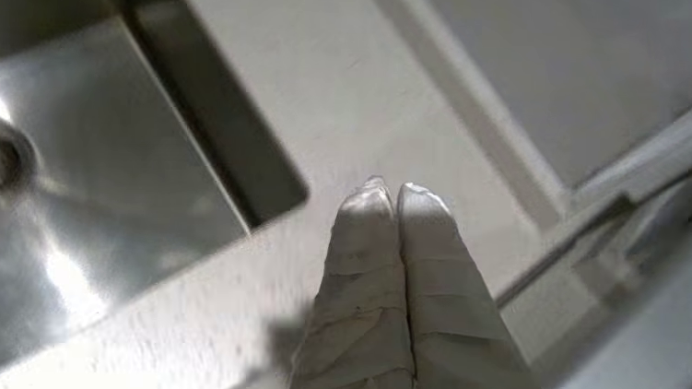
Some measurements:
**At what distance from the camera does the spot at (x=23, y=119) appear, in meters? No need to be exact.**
About 0.70m.

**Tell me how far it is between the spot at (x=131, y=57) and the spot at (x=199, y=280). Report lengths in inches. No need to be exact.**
About 16in.

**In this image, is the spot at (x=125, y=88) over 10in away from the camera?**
Yes.

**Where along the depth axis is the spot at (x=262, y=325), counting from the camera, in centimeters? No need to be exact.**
About 45cm.

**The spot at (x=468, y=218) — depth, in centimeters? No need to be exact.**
About 52cm.

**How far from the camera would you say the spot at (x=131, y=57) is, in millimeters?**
About 738mm.

